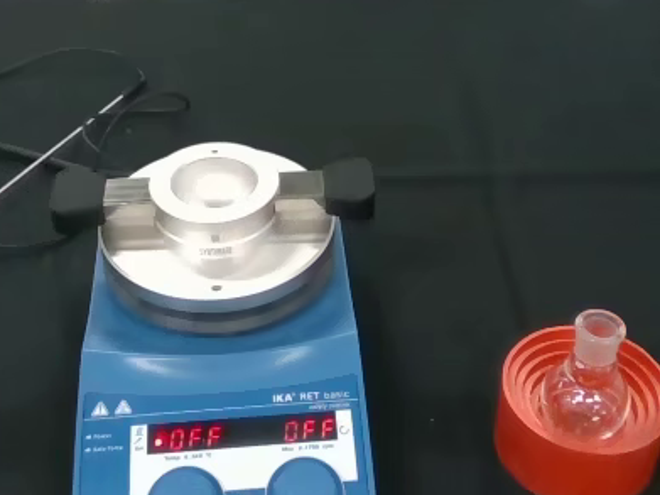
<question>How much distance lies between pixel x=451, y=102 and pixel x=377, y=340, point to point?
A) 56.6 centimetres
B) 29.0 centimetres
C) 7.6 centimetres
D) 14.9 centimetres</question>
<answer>B) 29.0 centimetres</answer>
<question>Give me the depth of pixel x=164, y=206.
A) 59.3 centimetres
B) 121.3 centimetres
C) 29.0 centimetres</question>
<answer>A) 59.3 centimetres</answer>
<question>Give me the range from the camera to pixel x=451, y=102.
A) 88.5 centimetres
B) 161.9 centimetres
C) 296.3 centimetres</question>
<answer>A) 88.5 centimetres</answer>
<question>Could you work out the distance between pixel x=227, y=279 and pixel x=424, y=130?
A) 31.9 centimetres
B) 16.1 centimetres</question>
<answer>A) 31.9 centimetres</answer>
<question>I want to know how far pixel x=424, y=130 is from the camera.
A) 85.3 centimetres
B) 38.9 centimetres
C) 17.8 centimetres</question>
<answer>A) 85.3 centimetres</answer>
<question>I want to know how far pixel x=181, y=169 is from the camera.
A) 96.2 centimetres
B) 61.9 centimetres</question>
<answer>B) 61.9 centimetres</answer>
